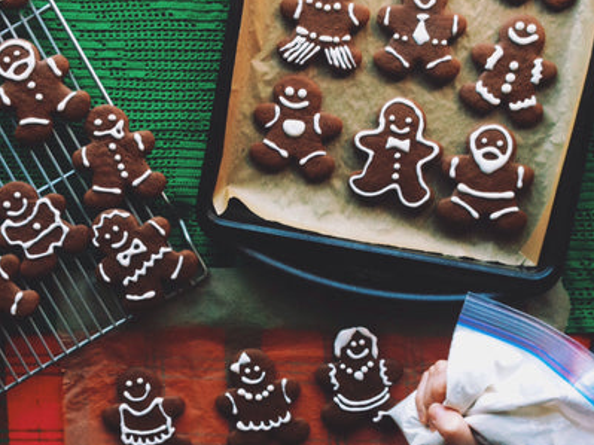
(1) Determine whether the gingerbread girl cookie at pixel (396, 157) is narrower than 3cm.
Solution: No
(2) depth of the gingerbread cookie with white trim at pixel (34, 90)
In cm, please.
Solution: 89.5
(3) distance the gingerbread cookie with white trim at pixel (34, 90) and the gingerbread girl cookie at pixel (396, 157)
In cm, please.
Solution: 28.0
(4) what is distance of the gingerbread girl cookie at pixel (396, 157) to the camera
In cm, please.
Solution: 90.0
